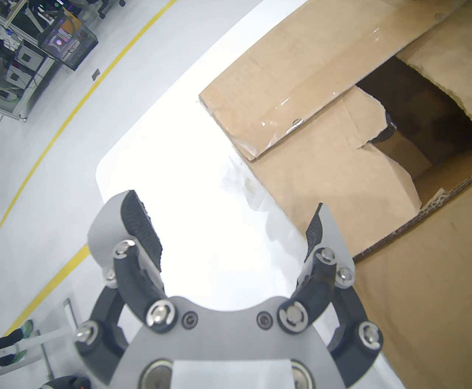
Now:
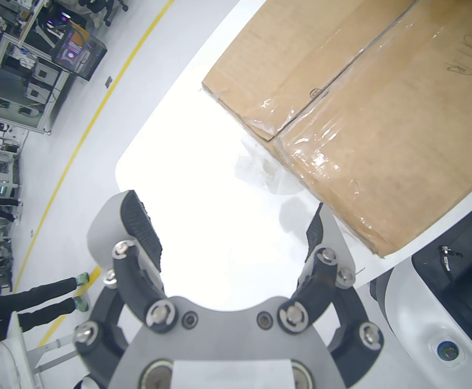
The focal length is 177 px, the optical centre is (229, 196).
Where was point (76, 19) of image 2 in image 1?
[69, 7]
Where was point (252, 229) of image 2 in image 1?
[232, 240]
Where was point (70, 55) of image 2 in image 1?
[59, 42]
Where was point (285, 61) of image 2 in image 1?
[277, 89]
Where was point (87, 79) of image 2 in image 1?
[73, 68]
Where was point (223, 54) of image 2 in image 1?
[220, 73]
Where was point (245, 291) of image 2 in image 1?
[221, 301]
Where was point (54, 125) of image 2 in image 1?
[31, 111]
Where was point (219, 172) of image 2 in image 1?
[204, 181]
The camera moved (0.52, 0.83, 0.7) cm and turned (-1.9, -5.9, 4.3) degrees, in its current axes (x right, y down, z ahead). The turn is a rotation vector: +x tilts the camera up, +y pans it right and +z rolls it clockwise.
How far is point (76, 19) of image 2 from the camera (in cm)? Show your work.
In image 1: (69, 7)
Lens distortion: too large to triangulate
Depth by eye ≈ 202.9 cm
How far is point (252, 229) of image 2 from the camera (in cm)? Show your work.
In image 1: (232, 240)
Lens distortion: small
Without the rotation = (232, 240) rotated by (1.9, 5.9, -4.3) degrees = (253, 233)
Disparity in y = 233 - 229 = 4 px, too small to triangulate
Depth by eye ≈ 32.8 cm
